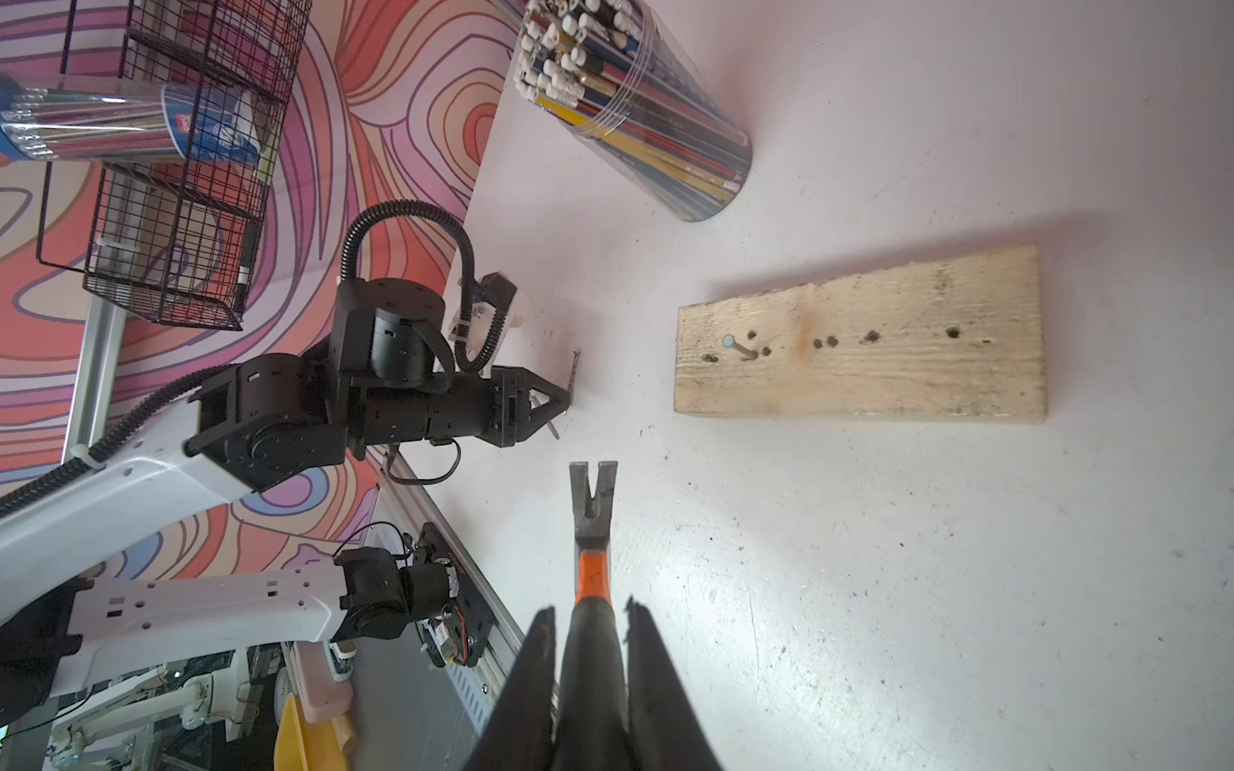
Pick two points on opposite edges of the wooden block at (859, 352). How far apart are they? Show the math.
Physical size ≈ 7.9 cm
Endpoints: (859, 274), (859, 415)
Apparent size = 415 − 274 = 141 px
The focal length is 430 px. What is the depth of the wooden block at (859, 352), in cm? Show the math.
Depth = focal length × physical size / apparent size = 430 × 7.9 / 141 = 24.1 cm
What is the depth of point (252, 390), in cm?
30.0
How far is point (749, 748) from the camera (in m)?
0.302
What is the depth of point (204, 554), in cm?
64.8
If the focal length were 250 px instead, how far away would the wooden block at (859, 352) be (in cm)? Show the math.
Depth = focal length × physical size / apparent size = 250 × 7.9 / 141 = 14.0 cm
